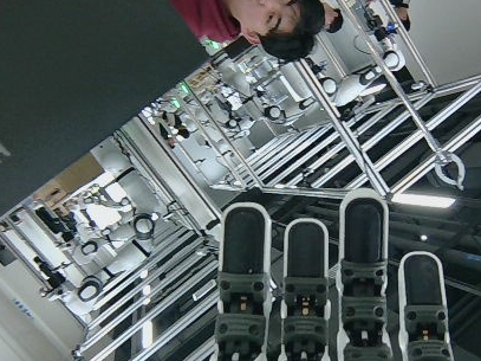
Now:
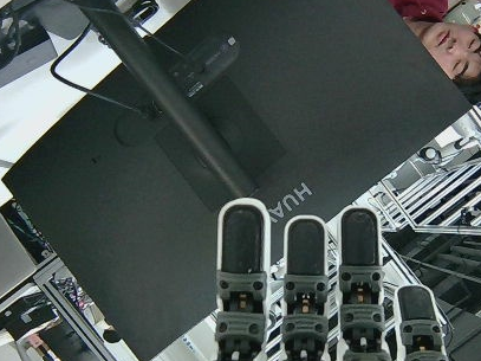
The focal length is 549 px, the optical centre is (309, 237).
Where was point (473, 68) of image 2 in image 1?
[286, 22]
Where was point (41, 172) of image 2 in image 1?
out of view
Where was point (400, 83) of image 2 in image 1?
[121, 19]
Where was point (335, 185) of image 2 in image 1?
[40, 144]
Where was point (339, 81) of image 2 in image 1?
[42, 10]
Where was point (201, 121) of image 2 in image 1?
out of view
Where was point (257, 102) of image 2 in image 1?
out of view
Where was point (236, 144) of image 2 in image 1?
out of view
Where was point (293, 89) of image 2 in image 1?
out of view
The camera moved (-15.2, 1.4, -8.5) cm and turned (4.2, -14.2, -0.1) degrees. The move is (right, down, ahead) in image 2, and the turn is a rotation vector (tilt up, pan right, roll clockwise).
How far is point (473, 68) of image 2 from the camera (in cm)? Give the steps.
Same point in image 1: (286, 22)
Lens distortion: small
With the camera's turn undone = (286, 22) rotated by (-4.2, 14.2, 0.1) degrees = (423, 64)
Disparity in x = 423 - 473 = -50 px
Pixels from centre = 423 - 309 = 114 px
Depth = (focal length * move right - pixels from centre * move ahead) / disparity = (549 * (-15.2) - 114 * (-8.5)) / (-50) = (-8344.8 - (-969)) / (-50) = -7375.8 / (-50) = 147.5 cm
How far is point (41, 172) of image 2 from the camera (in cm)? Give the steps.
Same point in image 1: out of view, so can't triangulate
Depth by eye ≈ 71.1 cm
